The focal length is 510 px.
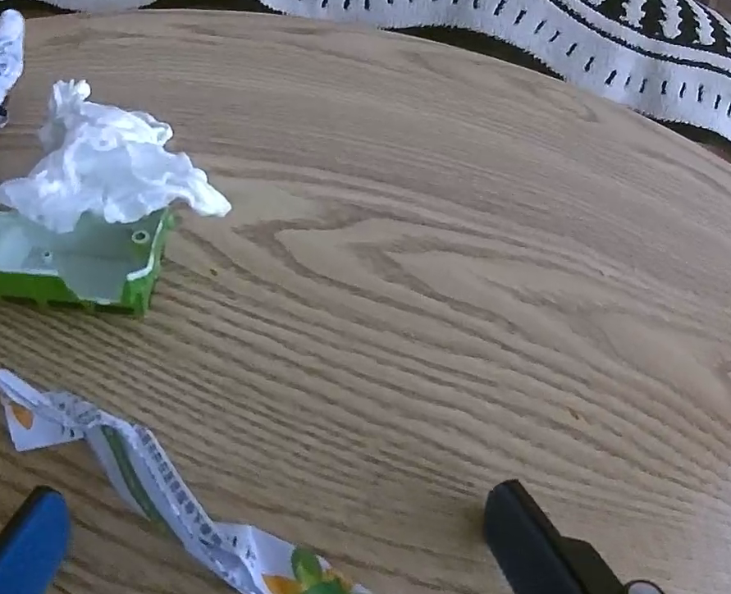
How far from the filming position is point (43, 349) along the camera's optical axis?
12.5 centimetres

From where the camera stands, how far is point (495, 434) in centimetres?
13.0

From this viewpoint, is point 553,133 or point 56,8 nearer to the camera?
point 553,133

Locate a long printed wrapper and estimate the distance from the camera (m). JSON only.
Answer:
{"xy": [177, 504], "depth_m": 0.092}

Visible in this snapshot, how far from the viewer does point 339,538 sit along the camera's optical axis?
0.352 ft

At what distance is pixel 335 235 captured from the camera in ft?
0.553

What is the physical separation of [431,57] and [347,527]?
0.262 metres

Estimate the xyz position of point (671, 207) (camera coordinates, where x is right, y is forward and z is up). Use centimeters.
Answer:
(15.8, 22.1, 4.9)

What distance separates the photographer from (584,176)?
0.220 meters

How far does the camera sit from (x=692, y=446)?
0.449ft

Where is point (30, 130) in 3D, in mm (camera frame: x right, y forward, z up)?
(-157, 197, 87)

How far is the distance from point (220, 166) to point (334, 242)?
2.32 inches

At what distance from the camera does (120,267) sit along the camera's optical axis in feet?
0.416

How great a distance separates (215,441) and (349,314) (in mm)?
54

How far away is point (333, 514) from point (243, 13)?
12.52 inches

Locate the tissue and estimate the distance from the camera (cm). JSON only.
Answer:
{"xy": [103, 167], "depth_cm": 11.4}

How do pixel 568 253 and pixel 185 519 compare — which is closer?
pixel 185 519

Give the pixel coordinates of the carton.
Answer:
(46, 266)

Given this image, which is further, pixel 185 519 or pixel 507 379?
pixel 507 379

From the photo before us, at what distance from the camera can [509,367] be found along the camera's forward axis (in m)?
0.145
